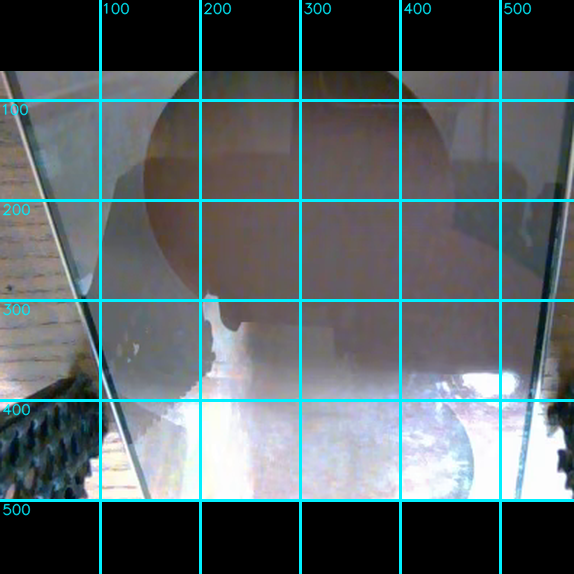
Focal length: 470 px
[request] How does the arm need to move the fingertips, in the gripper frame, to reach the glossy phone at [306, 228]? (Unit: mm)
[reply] left: 4; up: 42; back: 4
